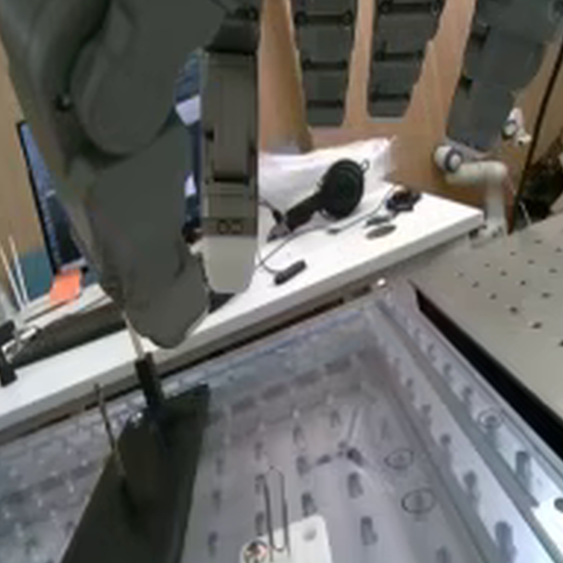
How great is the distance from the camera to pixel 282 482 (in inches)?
8.83

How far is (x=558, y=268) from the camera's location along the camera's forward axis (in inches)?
12.10

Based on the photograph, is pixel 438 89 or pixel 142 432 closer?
pixel 142 432

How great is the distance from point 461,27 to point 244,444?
2889 mm

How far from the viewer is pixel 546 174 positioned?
2.656m

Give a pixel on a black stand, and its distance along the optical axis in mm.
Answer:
[145, 479], 258 mm

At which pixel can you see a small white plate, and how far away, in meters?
(306, 555), 0.174 meters

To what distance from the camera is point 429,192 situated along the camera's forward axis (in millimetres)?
2568

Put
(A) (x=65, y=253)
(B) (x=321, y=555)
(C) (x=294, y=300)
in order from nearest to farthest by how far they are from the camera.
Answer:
(B) (x=321, y=555) → (C) (x=294, y=300) → (A) (x=65, y=253)

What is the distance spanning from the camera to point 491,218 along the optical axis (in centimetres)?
254.7

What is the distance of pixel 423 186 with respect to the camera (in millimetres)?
2557

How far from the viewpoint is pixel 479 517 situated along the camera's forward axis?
167 mm

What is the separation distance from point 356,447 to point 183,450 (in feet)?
0.378

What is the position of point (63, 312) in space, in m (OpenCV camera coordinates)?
(-0.638, 0.067, 1.193)

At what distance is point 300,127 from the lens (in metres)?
2.661

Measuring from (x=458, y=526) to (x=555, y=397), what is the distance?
85mm

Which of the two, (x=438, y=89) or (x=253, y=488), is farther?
(x=438, y=89)

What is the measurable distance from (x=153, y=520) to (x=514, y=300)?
10.49 inches

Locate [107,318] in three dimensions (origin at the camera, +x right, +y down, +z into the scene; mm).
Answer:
(-376, 59, 879)
